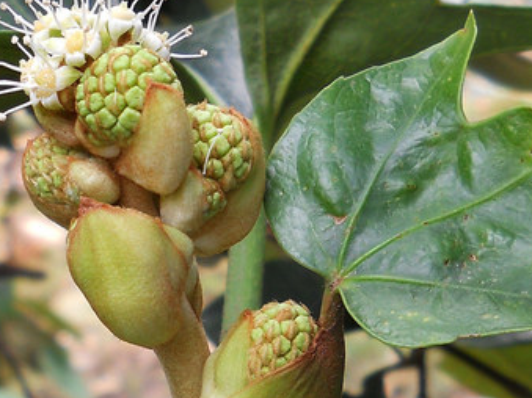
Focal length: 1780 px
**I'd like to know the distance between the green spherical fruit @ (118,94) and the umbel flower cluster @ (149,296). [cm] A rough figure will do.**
~3 cm

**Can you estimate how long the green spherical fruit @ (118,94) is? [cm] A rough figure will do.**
~2 cm

